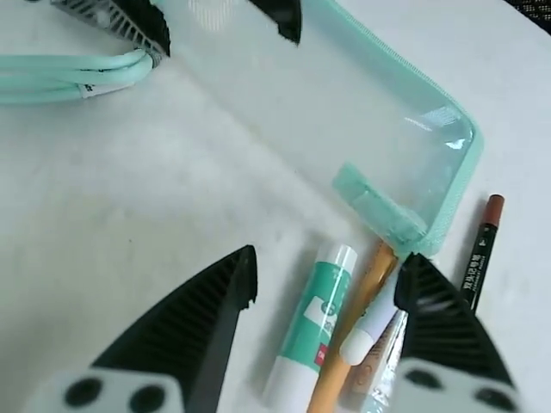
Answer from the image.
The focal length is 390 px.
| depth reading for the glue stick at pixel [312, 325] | 18 cm |
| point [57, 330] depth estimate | 16 cm |
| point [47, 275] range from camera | 17 cm |
